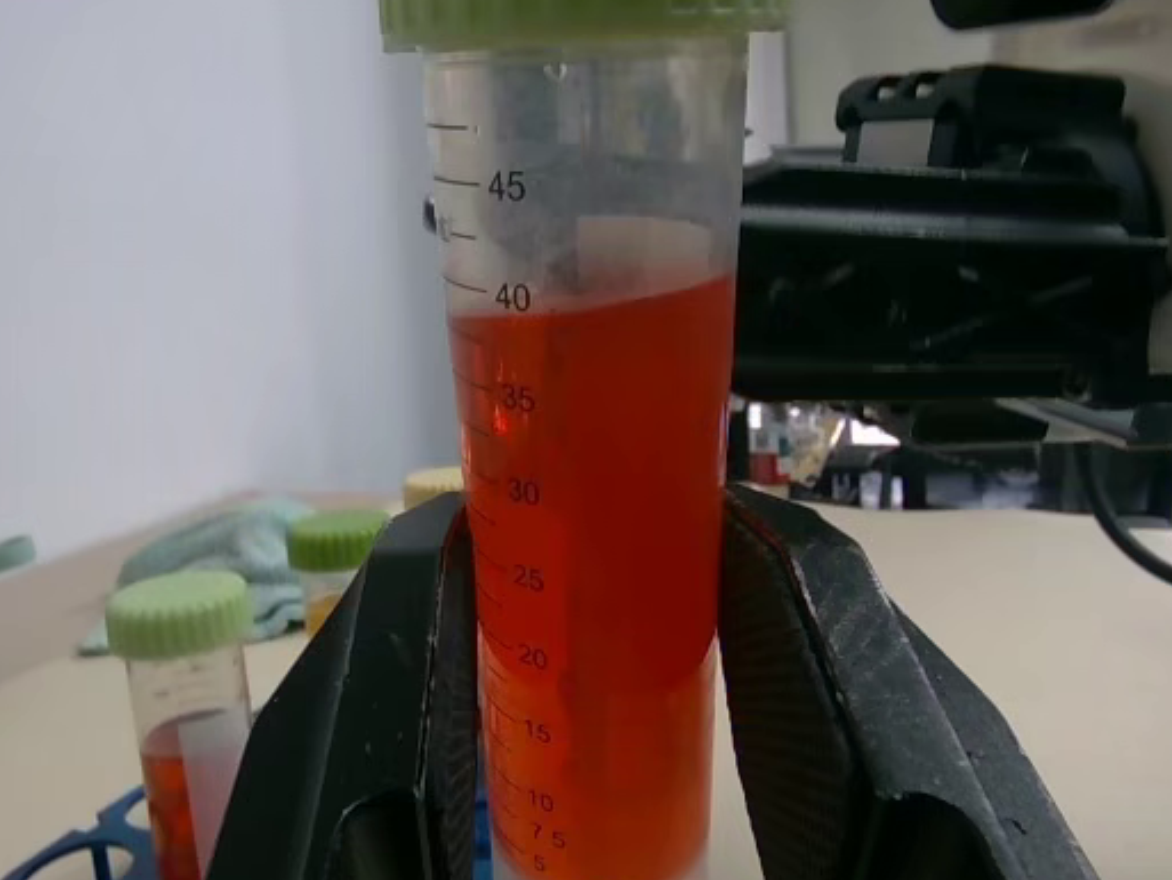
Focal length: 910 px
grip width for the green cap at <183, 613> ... 3.4 cm
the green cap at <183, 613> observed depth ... 21.4 cm
